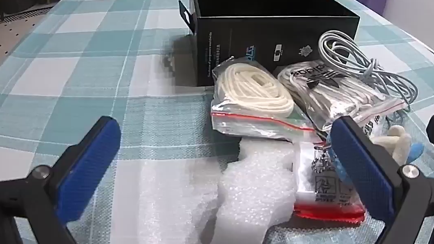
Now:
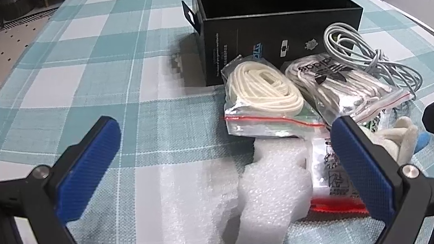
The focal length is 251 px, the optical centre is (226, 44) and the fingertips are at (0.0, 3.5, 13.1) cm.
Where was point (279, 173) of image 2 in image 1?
[262, 172]
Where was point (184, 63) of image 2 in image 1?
[176, 63]
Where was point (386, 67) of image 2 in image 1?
[381, 77]
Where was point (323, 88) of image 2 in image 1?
[315, 93]
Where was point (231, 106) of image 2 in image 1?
[218, 102]
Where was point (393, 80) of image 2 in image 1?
[388, 90]
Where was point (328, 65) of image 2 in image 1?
[321, 71]
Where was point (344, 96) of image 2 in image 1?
[336, 102]
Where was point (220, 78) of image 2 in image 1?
[210, 78]
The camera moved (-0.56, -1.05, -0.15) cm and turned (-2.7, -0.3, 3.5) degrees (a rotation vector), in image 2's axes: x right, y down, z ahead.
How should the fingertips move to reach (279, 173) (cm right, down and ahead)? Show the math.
Match in image 1: (262, 172)
Lens distortion: too large to triangulate
Estimated depth ~ 12.4 cm
Right of the camera ~ 2.9 cm
Down from the camera ~ 7.1 cm
Offset = (right, down, depth) - fingertips = (2.9, 7.1, 12.4) - (0.0, 3.5, 13.1) = (2.9, 3.6, -0.7) cm
Between the fingers? no
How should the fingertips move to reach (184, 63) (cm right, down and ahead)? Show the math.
Match in image 1: (176, 63)
Lens distortion: small
Without the rotation = (176, 63) rotated by (2.7, 0.3, -3.5) degrees = (178, 54)
Parallax in y = 54 - 63 = -9 px, too small to triangulate
Estimated depth ~ 28.8 cm
Right of the camera = (x - centre x) * depth / focal length = (184 - 226) * 28.8 / 251 = -4.8 cm
Down from the camera = (y - centre y) * depth / focal length = (63 - 44) * 28.8 / 251 = 2.2 cm
Offset = (right, down, depth) - fingertips = (-4.8, 2.2, 28.8) - (0.0, 3.5, 13.1) = (-4.8, -1.3, 15.7) cm
Between the fingers? no
